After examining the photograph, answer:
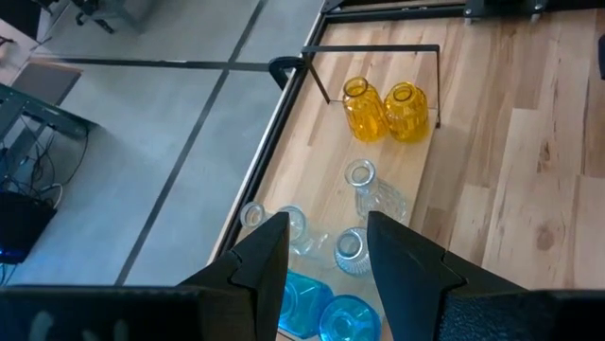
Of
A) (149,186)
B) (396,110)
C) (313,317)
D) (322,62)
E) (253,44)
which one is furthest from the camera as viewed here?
(253,44)

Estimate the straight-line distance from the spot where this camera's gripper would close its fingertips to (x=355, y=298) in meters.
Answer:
0.28

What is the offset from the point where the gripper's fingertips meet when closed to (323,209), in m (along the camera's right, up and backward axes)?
(0.021, -0.041, -0.392)

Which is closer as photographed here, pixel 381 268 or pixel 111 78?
pixel 381 268

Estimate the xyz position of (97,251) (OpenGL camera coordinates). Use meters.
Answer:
(-1.352, -0.513, -1.984)

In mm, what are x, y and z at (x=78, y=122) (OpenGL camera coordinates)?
(-1936, 431, -2602)

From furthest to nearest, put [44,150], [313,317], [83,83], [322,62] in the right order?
[83,83] > [44,150] > [322,62] > [313,317]

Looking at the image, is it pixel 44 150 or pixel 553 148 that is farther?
pixel 44 150

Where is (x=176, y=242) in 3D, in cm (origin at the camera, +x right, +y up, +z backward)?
(-74.2, -39.9, -176.6)

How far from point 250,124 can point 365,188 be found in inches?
65.35

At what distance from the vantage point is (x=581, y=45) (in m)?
0.49

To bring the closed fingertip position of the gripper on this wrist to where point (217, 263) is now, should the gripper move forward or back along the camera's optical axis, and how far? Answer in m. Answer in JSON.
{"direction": "back", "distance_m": 0.042}

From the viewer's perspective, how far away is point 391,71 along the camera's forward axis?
0.61m

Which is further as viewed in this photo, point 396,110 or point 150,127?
point 150,127

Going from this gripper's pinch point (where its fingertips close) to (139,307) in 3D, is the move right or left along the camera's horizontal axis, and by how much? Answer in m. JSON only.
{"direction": "left", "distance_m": 0.029}

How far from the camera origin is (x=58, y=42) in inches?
148.86

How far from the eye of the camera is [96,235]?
6.737ft

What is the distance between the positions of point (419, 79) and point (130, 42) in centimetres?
334.2

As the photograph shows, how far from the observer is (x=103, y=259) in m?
1.94

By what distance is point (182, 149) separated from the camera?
2.08 metres

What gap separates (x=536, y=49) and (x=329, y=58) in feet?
1.27

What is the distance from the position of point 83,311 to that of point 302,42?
2225 mm

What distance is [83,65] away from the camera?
324.5 centimetres

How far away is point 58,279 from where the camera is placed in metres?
2.02

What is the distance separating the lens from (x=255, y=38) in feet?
7.51

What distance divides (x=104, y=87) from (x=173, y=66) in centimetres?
85.0

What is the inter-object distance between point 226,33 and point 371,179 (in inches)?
99.12
